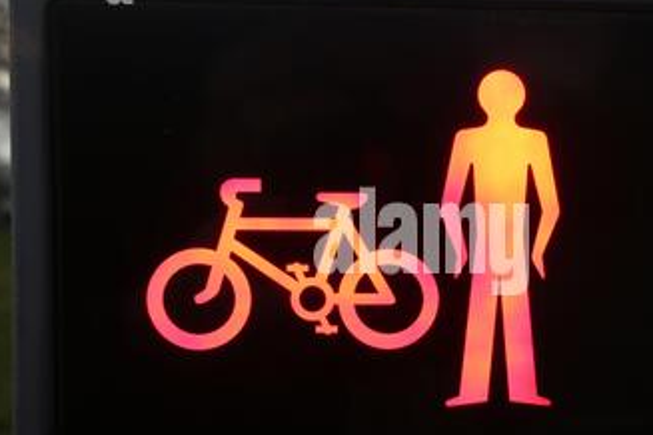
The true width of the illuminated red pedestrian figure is 3.1 centimeters.
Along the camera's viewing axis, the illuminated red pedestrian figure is 57.2 centimeters out.
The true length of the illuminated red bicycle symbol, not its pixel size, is 8.3 centimeters.
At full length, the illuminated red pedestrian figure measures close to 10.0 centimeters.
